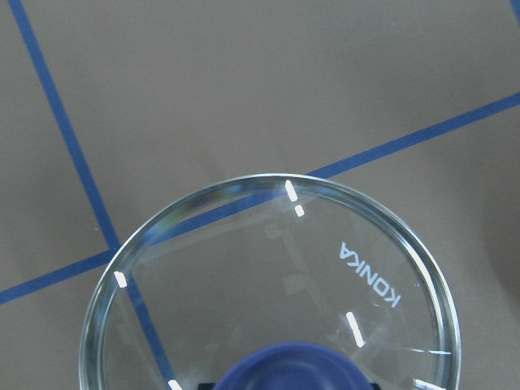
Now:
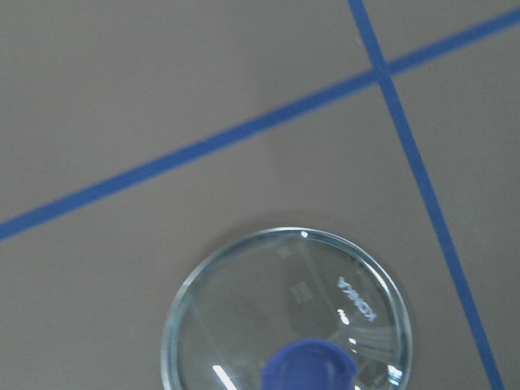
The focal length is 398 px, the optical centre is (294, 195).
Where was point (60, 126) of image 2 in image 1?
out of view
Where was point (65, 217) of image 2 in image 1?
out of view
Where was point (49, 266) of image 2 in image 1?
out of view
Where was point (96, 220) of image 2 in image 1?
out of view
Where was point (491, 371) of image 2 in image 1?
out of view
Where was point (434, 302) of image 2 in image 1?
out of view
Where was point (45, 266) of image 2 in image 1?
out of view
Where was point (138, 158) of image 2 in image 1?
out of view
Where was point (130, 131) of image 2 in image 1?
out of view
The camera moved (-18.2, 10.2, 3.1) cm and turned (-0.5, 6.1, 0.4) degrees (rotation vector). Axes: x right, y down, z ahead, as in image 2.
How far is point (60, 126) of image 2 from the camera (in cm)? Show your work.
Match in image 1: out of view, so can't triangulate
Estimated depth ≈ 27.9 cm
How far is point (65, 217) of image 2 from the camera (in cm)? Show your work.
Match in image 1: out of view, so can't triangulate
Estimated depth ≈ 28.0 cm
